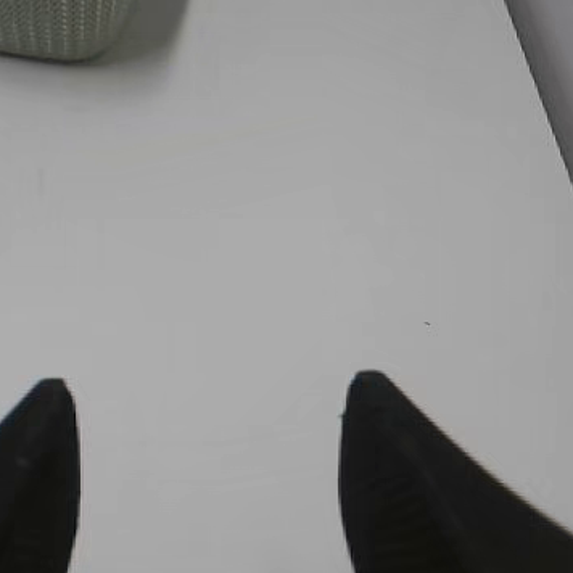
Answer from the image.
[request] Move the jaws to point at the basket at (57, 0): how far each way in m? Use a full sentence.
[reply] 0.083 m to the left and 0.025 m up should do it.
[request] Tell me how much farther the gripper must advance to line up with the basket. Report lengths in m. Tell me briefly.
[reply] Something like 0.377 m.
